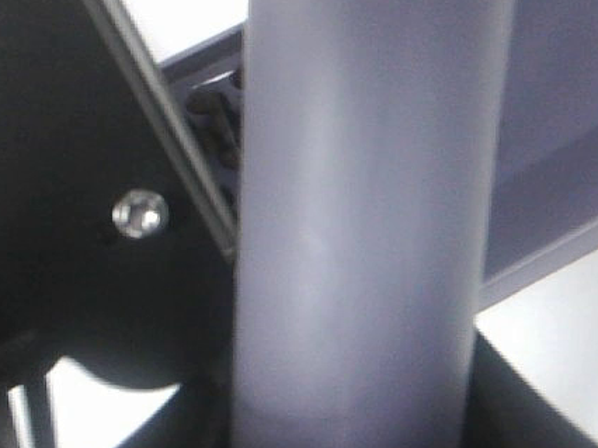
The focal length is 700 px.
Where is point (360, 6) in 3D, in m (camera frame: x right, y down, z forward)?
(0.006, -0.022, 0.069)

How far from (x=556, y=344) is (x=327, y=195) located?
0.151m

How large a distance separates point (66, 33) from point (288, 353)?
0.165 ft

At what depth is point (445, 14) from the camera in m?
0.070

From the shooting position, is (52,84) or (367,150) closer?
(367,150)

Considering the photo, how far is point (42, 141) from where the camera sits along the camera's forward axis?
0.095 metres

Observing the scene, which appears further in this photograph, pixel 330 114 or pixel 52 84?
pixel 52 84

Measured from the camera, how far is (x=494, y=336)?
20.7 cm

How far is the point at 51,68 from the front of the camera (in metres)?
0.093

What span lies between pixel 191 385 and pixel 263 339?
0.020 meters

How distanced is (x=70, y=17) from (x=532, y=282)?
0.492 feet

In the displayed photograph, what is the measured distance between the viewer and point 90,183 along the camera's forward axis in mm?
97

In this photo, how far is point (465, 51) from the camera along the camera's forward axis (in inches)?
2.83

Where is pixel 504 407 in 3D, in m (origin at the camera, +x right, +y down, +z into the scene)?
(0.026, 0.023, 0.088)

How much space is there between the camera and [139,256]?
0.329 feet

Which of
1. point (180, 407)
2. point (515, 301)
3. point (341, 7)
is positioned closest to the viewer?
point (341, 7)

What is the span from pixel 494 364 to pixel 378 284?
0.034 meters

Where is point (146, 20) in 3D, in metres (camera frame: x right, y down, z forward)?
(-0.048, -0.064, 0.222)

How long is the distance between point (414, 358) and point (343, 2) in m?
0.039

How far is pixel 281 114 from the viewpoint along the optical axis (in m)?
0.075

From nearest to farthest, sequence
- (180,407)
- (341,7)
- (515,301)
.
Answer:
(341,7) → (180,407) → (515,301)

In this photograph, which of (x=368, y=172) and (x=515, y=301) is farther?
(x=515, y=301)

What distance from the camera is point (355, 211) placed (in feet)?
0.241
